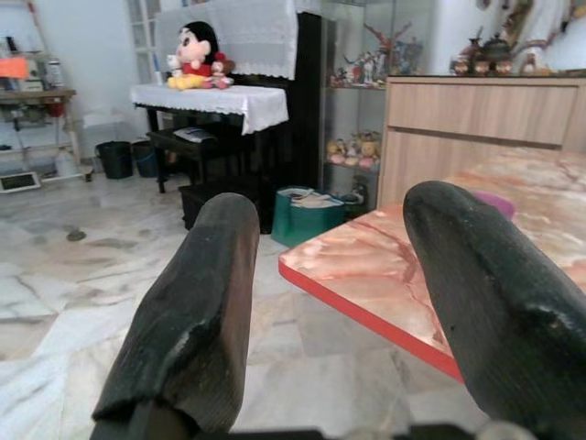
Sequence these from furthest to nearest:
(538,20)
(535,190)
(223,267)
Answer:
(538,20) → (535,190) → (223,267)

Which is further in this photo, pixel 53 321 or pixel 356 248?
pixel 53 321

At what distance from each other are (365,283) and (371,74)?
1549mm

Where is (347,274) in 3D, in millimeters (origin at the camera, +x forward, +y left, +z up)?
(375, -59, -58)

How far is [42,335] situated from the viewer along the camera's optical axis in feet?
4.377

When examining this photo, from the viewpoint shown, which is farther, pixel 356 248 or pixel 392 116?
pixel 392 116

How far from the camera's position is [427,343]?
0.283 metres

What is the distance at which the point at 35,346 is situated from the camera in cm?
129.1

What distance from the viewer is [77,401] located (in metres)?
1.074

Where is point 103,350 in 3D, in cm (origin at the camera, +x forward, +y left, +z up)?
(126.5, 64.5, -46.0)

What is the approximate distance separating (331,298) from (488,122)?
0.991m

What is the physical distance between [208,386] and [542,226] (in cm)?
54.4

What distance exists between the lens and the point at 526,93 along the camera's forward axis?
0.998 metres

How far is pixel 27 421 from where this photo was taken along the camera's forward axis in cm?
102.2

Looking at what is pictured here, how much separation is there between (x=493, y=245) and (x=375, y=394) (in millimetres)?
1175

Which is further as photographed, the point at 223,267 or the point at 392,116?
the point at 392,116

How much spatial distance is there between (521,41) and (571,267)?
1.116 m

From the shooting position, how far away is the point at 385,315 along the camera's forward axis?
31.4cm

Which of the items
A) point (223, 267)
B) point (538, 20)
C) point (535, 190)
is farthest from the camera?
point (538, 20)

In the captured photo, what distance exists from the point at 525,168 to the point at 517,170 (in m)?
0.029

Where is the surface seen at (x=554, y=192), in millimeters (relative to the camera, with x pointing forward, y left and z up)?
(625, -459, 45)

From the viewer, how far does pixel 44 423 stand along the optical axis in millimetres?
1012

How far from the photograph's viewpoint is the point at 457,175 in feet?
2.363
